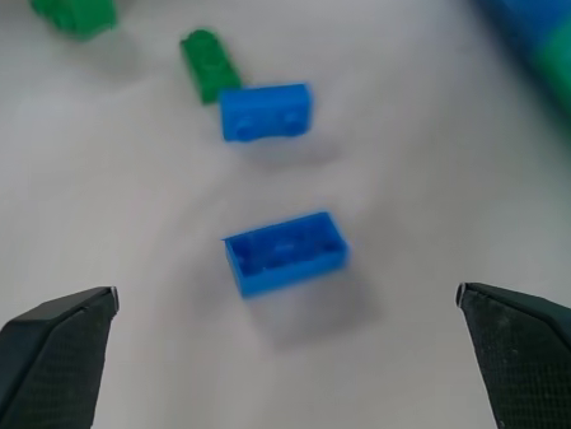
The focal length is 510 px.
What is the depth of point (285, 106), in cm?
17.8
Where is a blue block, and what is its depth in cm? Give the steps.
Location: (277, 255)
Opposite edges: (232, 269), (341, 237)
Apparent span = sqrt((341 - 232)**2 + (269 - 237)**2) = 114 px
Actual span ~ 3.5 cm
Depth = focal length * actual span / apparent span = 510 * 3.5 / 114 = 15.7 cm
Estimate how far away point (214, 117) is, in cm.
19.7
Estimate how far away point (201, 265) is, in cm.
15.9
